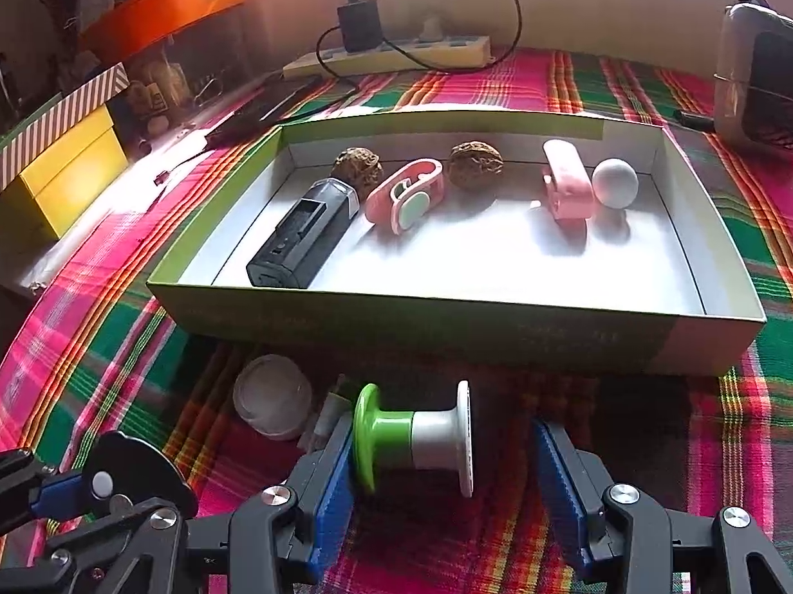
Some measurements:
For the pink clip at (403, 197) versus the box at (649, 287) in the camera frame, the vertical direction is up.
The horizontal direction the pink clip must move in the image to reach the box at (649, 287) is right.
